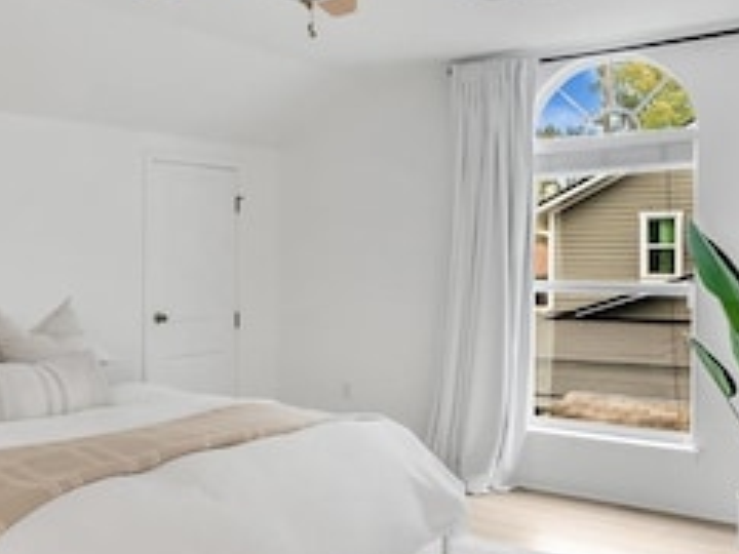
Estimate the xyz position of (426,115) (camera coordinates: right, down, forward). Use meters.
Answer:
(0.32, -1.00, 6.01)

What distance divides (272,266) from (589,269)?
2153 millimetres

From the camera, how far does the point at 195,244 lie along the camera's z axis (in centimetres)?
601

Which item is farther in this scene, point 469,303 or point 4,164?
point 469,303

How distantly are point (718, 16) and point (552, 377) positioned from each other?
218 cm

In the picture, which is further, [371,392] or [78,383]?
[371,392]

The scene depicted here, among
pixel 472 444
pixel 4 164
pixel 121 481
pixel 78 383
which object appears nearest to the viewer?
pixel 121 481

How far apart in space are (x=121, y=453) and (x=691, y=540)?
3.04 metres

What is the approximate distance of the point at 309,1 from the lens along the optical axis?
9.82 ft

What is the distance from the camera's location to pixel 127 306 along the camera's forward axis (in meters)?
5.54

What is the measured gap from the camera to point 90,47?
15.0 ft

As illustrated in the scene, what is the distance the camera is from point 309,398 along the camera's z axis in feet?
21.7

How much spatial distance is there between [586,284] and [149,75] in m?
2.75

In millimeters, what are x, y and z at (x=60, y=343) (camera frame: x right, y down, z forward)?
(-1464, 311, 4341)

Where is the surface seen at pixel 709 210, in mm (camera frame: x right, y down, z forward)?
(1697, -342, 5189)

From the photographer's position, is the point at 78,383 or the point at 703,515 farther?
the point at 703,515

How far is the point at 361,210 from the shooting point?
632 cm

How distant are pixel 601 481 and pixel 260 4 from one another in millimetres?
3173

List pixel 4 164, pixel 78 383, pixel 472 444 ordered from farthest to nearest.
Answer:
pixel 472 444
pixel 4 164
pixel 78 383

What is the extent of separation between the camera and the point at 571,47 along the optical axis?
5407 mm

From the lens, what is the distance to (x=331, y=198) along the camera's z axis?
645 cm

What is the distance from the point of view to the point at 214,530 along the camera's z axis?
2806 millimetres

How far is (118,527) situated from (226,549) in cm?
37
